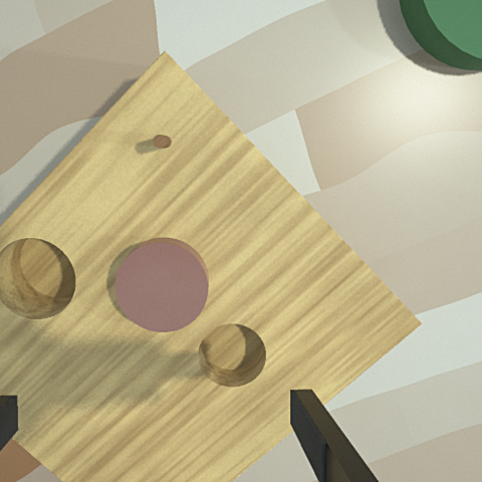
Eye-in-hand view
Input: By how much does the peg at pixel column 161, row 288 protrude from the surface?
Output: 0.9cm
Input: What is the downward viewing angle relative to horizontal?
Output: 78°
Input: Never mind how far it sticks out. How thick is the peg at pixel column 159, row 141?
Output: 0.4cm
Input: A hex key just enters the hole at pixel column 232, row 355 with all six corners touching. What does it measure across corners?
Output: 2.5cm
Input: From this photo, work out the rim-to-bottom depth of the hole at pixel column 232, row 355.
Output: 1.4cm
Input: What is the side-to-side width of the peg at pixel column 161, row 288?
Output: 3.1cm
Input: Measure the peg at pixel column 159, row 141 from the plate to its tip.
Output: 1.5cm
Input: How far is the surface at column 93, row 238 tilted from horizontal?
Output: 0°
